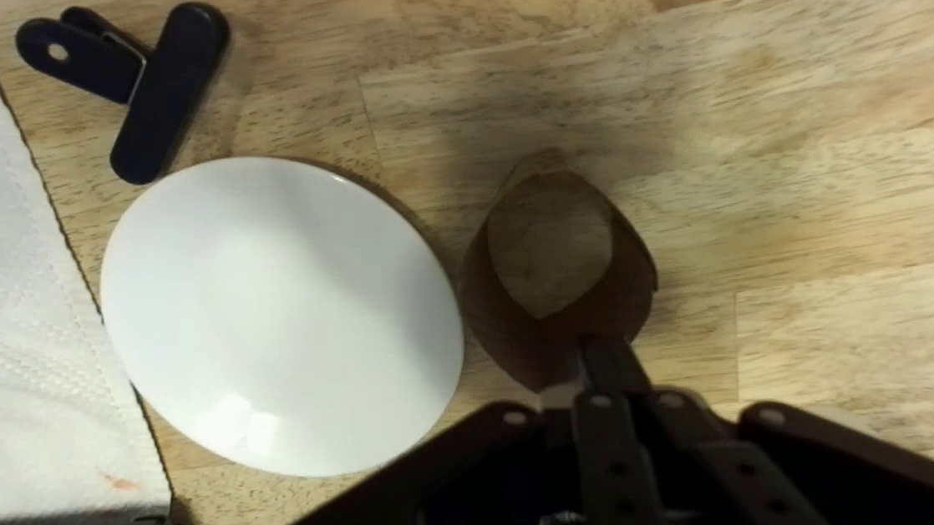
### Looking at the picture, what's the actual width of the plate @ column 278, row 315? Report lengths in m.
0.171 m

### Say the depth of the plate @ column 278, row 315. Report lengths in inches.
11.8 in

